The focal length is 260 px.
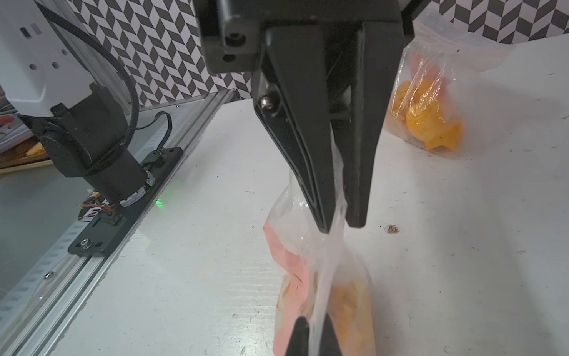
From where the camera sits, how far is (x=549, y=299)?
0.556ft

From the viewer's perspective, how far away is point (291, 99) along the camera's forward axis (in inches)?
4.05

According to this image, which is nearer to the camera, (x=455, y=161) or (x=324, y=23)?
(x=324, y=23)

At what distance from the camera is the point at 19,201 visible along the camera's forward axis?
51.6 centimetres

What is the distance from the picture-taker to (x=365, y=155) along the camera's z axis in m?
0.112

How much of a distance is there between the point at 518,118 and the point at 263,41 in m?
0.349

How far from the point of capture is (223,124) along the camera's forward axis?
1.648ft

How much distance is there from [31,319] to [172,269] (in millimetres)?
169

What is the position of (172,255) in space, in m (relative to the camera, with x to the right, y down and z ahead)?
(-0.127, 0.083, 0.298)

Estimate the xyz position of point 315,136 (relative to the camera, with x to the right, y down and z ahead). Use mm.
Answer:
(14, -16, 108)

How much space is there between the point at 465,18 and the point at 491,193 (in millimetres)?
357

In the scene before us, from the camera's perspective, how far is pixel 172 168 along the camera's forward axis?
0.441 metres

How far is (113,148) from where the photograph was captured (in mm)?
363

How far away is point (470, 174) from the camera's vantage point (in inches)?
10.26

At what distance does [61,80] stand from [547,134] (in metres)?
0.540

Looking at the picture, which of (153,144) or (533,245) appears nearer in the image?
(533,245)

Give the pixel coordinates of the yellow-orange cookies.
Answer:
(350,311)

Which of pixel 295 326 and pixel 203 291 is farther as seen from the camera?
pixel 203 291
